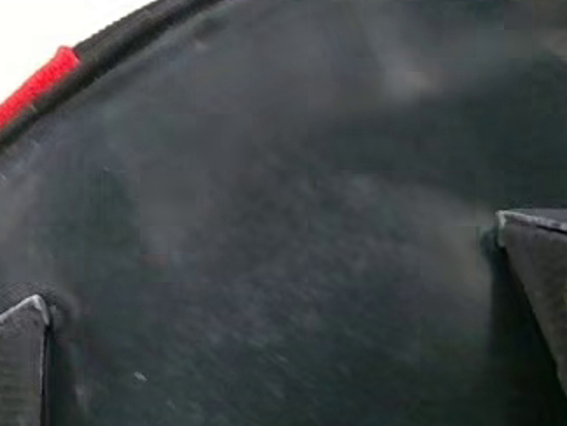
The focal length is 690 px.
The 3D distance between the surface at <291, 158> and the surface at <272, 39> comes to 0.8 in.
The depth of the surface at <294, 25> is 4.4 in.
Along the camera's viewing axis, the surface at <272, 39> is 4.4 in out.
